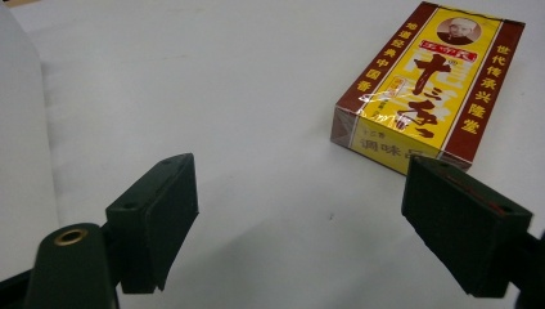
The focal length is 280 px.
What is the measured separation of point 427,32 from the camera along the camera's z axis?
0.158 meters

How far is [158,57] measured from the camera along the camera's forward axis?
0.658 ft

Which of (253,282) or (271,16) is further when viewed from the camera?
(271,16)

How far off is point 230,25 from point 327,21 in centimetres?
7.6

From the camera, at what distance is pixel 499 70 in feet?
0.443

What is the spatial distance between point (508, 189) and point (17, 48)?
0.863 ft

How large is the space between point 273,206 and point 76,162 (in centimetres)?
10.7

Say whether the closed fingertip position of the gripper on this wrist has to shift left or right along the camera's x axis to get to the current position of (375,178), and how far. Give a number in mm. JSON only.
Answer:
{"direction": "right", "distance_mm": 39}

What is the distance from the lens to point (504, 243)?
0.201 ft

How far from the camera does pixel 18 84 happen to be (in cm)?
14.3

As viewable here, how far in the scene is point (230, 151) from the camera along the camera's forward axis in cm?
14.4

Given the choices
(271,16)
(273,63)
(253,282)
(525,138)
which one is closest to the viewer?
(253,282)

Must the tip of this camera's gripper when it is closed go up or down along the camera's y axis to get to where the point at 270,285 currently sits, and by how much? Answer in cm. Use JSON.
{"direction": "down", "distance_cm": 4.1}

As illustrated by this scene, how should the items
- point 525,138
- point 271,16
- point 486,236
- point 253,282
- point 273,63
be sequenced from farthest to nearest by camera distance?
point 271,16, point 273,63, point 525,138, point 253,282, point 486,236

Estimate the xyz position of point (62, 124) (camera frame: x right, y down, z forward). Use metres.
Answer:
(-0.124, -0.018, 0.163)

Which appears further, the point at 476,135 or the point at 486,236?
the point at 476,135

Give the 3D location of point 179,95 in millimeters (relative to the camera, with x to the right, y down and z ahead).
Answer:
(-58, -37, 173)

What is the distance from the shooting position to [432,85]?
13.1 centimetres

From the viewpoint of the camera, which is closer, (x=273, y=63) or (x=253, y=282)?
(x=253, y=282)

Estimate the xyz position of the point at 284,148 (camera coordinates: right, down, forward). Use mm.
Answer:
(6, -3, 143)

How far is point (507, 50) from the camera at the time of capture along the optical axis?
14.4cm

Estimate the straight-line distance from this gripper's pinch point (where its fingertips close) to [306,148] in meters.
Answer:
0.032

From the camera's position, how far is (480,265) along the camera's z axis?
0.212 ft

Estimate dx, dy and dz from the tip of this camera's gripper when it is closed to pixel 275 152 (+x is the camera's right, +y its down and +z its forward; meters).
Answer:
(-0.008, -0.009, 0.029)

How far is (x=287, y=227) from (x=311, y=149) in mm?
43

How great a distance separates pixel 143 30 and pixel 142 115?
0.103 meters

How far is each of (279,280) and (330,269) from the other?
20 mm
